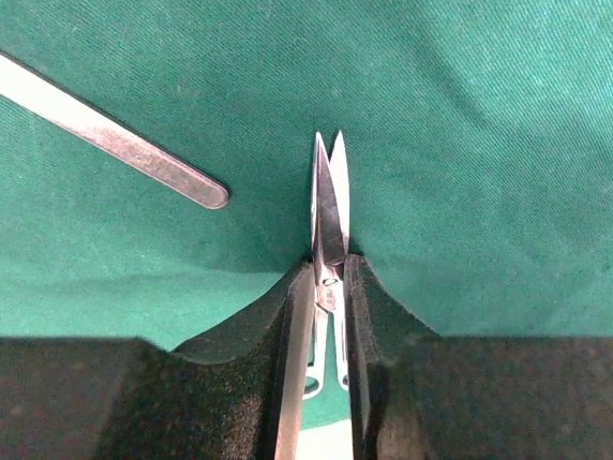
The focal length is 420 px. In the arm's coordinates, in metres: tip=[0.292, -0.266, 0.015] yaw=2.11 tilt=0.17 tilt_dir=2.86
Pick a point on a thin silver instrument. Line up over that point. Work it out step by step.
Thin silver instrument: at (23, 87)
Where the gripper would land: (326, 260)
Error right in the image ≈ -0.064 m
Error up in the image ≈ 0.073 m
Image right, in the arm's axes = (cos(yaw), sin(yaw)) = (cos(2.11), sin(2.11)) = (-0.513, 0.858)
Image up, in the arm's axes = (-sin(yaw), cos(yaw)) = (-0.858, -0.513)
Move = error right × image right + error up × image up = -0.064 × (-0.513, 0.858) + 0.073 × (-0.858, -0.513) = (-0.030, -0.092) m
Goal = tip + move = (0.292, -0.266) + (-0.030, -0.092) = (0.262, -0.358) m
Length of the move = √((-0.030)² + (-0.092)²) = 0.097 m
Already lined up (within 0.02 m)? 0.097 ≥ 0.02, so no
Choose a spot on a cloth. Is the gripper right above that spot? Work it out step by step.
Cloth: at (501, 87)
Where the gripper would land: (326, 260)
Error right in the image ≈ 0.045 m
Error up in the image ≈ 0.066 m
Image right, in the arm's axes = (cos(yaw), sin(yaw)) = (cos(2.11), sin(2.11)) = (-0.513, 0.858)
Image up, in the arm's axes = (-sin(yaw), cos(yaw)) = (-0.858, -0.513)
Move = error right × image right + error up × image up = 0.045 × (-0.513, 0.858) + 0.066 × (-0.858, -0.513) = (-0.080, 0.005) m
Goal = tip + move = (0.292, -0.266) + (-0.080, 0.005) = (0.212, -0.261) m
Length of the move = √((-0.080)² + 0.005²) = 0.080 m
Lined up (within 0.02 m)? 0.080 ≥ 0.02, so no
